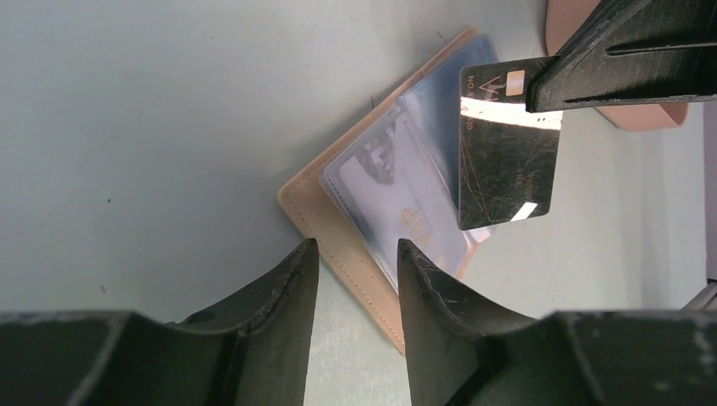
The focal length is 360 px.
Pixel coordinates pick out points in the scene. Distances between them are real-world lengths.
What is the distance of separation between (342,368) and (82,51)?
0.152 metres

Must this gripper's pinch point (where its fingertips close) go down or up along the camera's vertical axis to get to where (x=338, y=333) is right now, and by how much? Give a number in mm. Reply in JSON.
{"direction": "down", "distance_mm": 40}

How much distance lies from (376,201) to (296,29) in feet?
0.263

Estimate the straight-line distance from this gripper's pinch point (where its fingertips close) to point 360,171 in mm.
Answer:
35

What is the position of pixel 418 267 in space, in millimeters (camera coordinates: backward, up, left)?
(-109, -19, -17)

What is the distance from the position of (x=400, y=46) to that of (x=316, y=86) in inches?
2.20

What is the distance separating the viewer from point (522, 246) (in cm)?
24.9

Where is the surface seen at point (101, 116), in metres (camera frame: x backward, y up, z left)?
(-0.111, 0.027, 0.080)

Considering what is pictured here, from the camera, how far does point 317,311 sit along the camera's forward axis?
15.5 centimetres

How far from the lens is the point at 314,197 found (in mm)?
151

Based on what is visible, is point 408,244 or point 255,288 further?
point 408,244

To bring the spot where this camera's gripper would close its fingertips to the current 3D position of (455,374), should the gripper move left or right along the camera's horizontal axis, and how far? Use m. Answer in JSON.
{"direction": "right", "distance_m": 0.017}

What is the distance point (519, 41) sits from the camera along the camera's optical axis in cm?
24.6

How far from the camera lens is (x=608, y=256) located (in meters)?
0.337

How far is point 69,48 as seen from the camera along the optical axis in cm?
10.6

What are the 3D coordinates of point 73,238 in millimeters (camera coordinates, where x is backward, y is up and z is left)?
(-107, -10, 85)

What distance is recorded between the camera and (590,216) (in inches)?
12.36

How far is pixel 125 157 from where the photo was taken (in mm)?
115

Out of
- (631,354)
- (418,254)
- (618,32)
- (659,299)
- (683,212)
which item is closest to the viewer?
(631,354)

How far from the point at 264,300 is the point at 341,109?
102 mm

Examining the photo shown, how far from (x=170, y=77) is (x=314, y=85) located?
0.183 feet

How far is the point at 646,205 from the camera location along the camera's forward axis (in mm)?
399

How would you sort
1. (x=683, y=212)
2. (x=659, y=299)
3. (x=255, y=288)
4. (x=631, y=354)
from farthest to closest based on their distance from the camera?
(x=683, y=212) > (x=659, y=299) > (x=255, y=288) > (x=631, y=354)

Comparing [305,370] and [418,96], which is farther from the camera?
[418,96]

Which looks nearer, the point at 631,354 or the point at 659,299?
the point at 631,354

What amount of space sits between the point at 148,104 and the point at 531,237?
9.52 inches

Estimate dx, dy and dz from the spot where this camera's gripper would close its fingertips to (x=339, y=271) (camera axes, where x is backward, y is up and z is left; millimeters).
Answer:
(-10, -11, 8)
